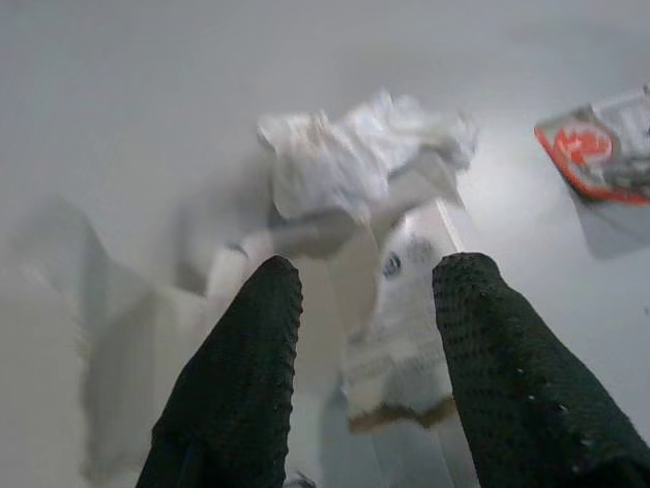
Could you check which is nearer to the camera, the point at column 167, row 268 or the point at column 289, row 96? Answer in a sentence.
Measured from the camera, the closer of the point at column 167, row 268 and the point at column 289, row 96 is the point at column 167, row 268.
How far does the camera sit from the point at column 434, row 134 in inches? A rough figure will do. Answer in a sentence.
Seen from the camera, the point at column 434, row 134 lies at a depth of 8 in.
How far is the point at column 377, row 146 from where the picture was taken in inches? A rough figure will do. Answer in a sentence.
The camera is separated from the point at column 377, row 146 by 8 in.
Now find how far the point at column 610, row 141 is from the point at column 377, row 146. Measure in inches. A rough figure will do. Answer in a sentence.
The point at column 610, row 141 lies at a distance from the point at column 377, row 146 of about 4 in.
